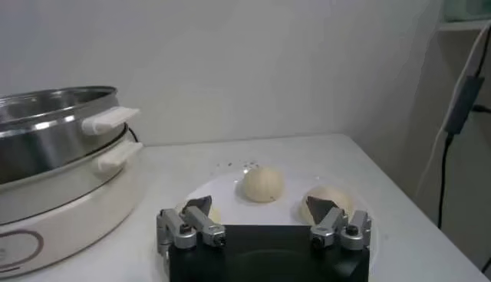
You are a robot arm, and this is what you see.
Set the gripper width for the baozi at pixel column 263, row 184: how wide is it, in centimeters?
7.9
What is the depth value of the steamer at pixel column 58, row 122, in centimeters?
31.8
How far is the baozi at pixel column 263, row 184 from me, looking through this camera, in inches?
18.3
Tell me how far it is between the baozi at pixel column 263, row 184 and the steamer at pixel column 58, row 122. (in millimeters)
324
